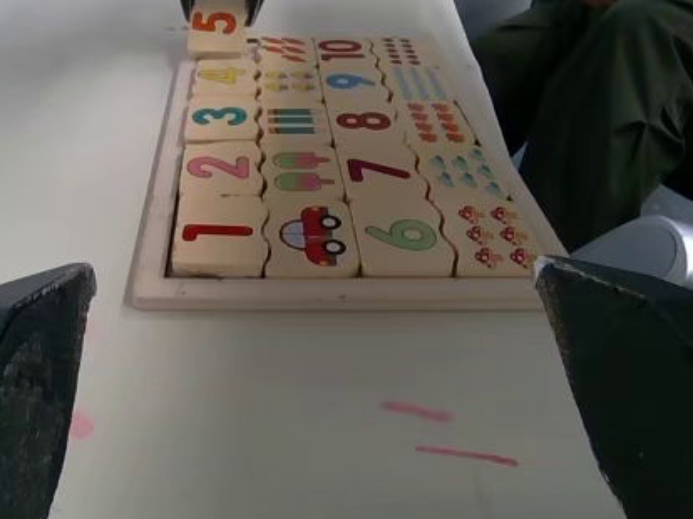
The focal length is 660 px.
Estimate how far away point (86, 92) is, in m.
0.293
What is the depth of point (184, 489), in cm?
13.9
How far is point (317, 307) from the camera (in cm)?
18.3
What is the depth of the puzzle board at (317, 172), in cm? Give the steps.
Actual size ≈ 12.9 cm
Opposite edges: (154, 171), (515, 174)
Size in pixels = √((515 − 154)² + (174 − 171)²) = 361 px
Depth = focal length × actual size ÷ size in pixels = 660 × 12.9 ÷ 361 = 23.6 cm
